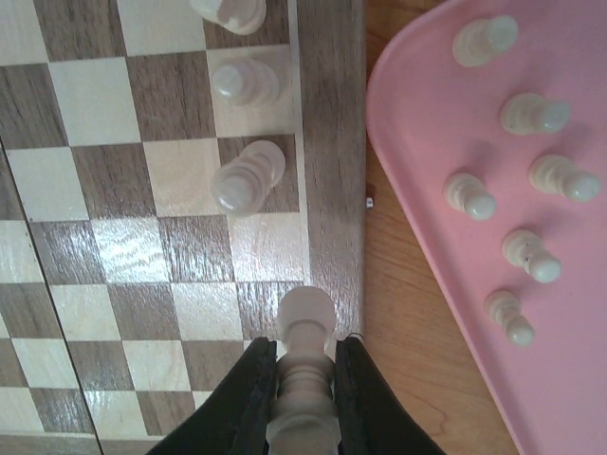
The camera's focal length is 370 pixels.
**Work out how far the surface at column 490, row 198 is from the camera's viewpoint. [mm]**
137 millimetres, roughly.

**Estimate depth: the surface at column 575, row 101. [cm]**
Approximately 14.7 centimetres.

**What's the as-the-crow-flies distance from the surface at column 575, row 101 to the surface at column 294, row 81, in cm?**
Looks like 11.3 centimetres.

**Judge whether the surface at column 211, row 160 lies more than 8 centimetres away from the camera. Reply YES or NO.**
YES

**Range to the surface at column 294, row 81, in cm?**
It's roughly 13.2 centimetres from the lens.

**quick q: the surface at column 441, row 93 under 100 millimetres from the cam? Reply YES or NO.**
NO

